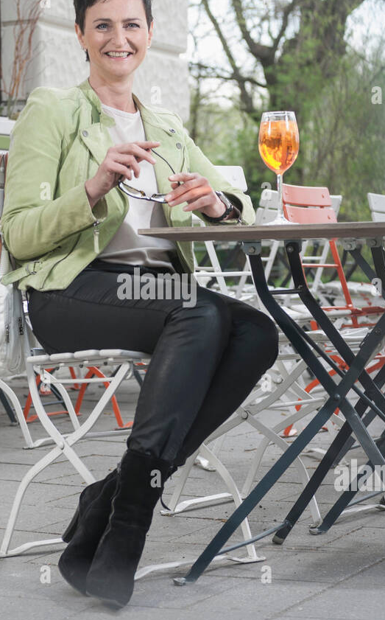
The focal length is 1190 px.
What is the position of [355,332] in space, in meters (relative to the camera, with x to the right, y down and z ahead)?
(0.55, 0.07, 4.05)

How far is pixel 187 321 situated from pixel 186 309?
0.17 feet

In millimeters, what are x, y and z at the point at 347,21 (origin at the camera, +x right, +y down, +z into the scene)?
(2181, -4074, 16928)

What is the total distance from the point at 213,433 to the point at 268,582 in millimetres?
405

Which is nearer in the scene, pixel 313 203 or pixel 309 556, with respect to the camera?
pixel 309 556

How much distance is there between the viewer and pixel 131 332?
117 inches

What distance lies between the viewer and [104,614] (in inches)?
108

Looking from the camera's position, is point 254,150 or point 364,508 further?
point 254,150

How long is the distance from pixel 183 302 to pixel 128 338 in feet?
0.56

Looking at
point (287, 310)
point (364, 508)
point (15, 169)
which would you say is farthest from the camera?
point (287, 310)

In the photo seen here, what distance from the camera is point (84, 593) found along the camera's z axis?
288cm

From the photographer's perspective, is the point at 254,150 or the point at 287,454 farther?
the point at 254,150

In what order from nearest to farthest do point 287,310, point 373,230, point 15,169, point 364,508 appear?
1. point 373,230
2. point 15,169
3. point 364,508
4. point 287,310

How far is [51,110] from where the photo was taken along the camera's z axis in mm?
3201

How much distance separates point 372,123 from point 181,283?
1253 centimetres

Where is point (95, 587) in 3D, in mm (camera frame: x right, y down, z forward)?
(-225, 643, 2746)

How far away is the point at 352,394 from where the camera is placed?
6.92m

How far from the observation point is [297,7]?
1749 centimetres

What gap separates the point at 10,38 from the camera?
26.6 feet

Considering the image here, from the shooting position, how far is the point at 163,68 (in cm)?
920

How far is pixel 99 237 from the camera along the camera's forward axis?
3133 millimetres

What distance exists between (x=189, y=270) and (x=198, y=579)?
0.84 meters

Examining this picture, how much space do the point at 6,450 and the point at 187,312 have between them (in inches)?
90.9
